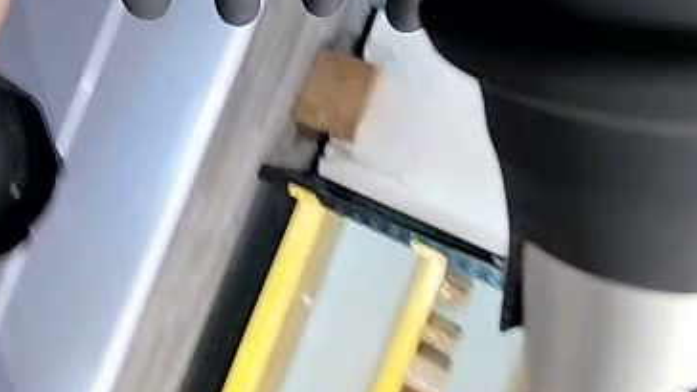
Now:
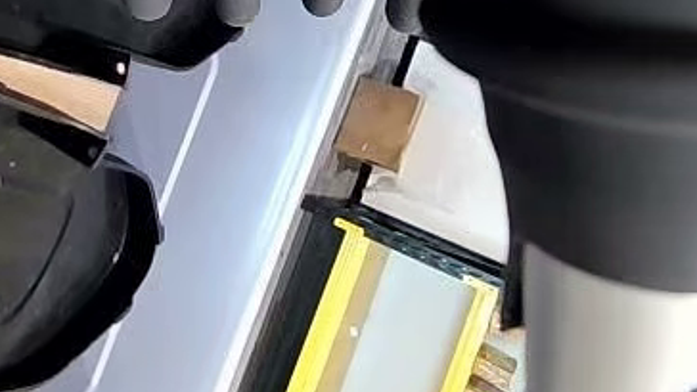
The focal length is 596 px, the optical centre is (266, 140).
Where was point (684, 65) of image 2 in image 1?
on the gripper
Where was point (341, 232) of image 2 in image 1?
[294, 201]
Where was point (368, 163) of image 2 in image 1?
[325, 134]
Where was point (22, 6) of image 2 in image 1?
out of view
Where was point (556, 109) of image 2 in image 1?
on the gripper
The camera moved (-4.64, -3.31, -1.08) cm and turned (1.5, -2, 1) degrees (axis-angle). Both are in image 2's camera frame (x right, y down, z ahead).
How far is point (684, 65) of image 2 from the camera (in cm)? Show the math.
Match in image 1: it moves with the camera, so can't triangulate
Depth by eye ~ 4.9 cm
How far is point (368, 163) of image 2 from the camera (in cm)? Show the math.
Match in image 1: (325, 134)
Lens distortion: small
With the camera's turn undone = (325, 134) rotated by (-1.5, 2, -1) degrees = (346, 148)
Disparity in x = 346 - 368 = -22 px
Pixels from centre = 346 - 266 = 80 px
Depth = (focal length * move right - pixels from centre * move ahead) / disparity = (596 * (-4.64) - 80 * (-1.08)) / (-22) = (-2765.44 - (-86.4)) / (-22) = -2679.04 / (-22) = 121.8 cm
